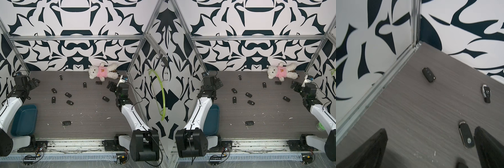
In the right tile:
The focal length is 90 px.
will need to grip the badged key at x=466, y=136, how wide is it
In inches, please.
1.5 in
